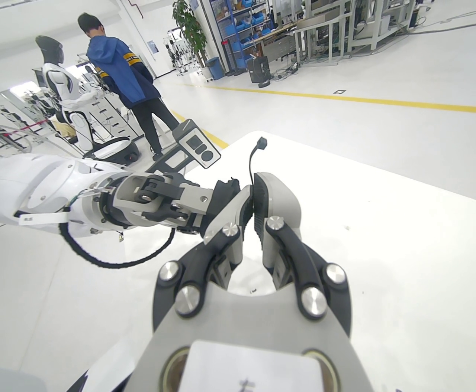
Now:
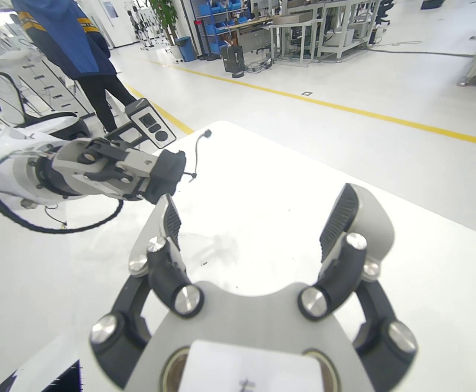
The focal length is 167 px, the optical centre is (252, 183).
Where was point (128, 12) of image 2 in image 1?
[166, 45]
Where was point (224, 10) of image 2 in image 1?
[248, 26]
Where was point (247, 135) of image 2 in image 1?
[284, 143]
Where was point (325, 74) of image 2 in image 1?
[359, 68]
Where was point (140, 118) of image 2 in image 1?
[187, 141]
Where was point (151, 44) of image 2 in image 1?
[185, 70]
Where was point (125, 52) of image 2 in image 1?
[165, 80]
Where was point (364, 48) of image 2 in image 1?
[404, 33]
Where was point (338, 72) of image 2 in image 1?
[374, 64]
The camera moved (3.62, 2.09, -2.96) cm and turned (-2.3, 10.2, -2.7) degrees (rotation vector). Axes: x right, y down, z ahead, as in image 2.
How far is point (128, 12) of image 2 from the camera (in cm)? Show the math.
Same point in image 1: (166, 45)
Lens distortion: small
Without the rotation = (166, 45) rotated by (2.3, -10.2, 2.7) degrees = (128, 10)
Shift in y = 10 - 12 = -2 px, too small to triangulate
Depth by eye: about 489.9 cm
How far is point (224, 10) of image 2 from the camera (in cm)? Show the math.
Same point in image 1: (248, 26)
Lens distortion: small
Without the rotation = (248, 26) rotated by (2.3, -10.2, 2.7) degrees = (225, 9)
Shift in x = 225 - 224 = 1 px, too small to triangulate
Depth by eye: about 376.6 cm
